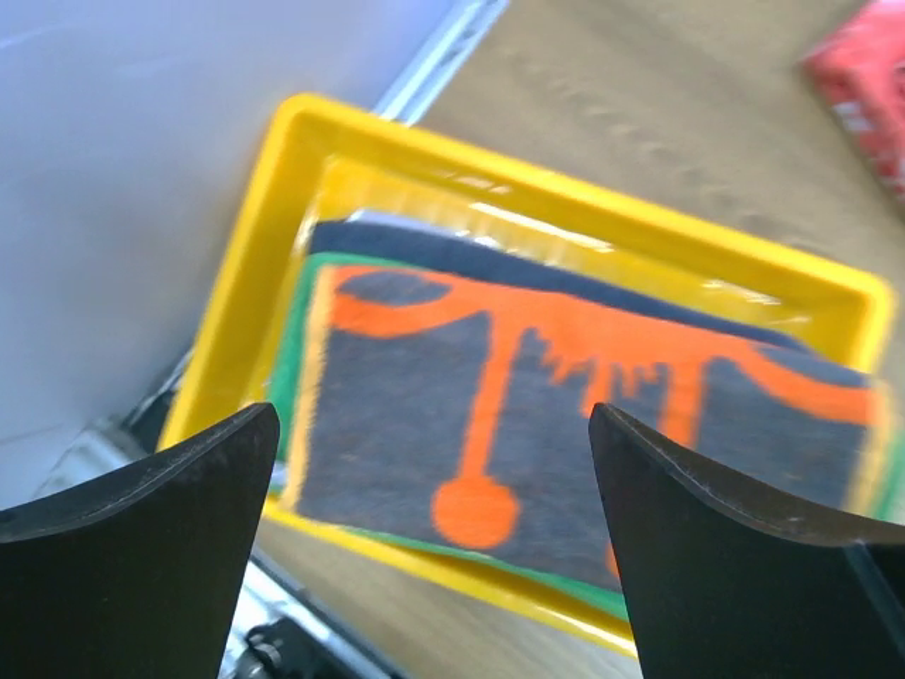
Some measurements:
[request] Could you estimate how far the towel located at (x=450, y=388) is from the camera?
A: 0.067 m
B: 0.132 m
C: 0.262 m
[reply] C
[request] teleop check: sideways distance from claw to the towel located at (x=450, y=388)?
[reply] Right by 0.004 m
